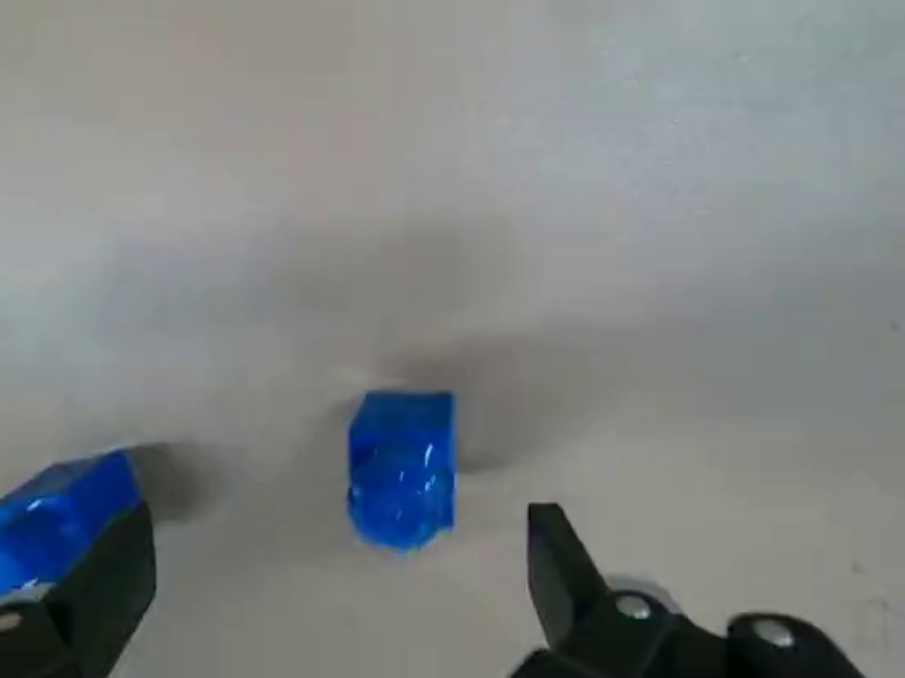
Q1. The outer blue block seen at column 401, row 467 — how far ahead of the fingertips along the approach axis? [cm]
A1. 2.4 centimeters

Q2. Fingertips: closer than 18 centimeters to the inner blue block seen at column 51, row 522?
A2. Yes

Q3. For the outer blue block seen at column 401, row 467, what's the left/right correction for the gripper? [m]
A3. Right 0.014 meters

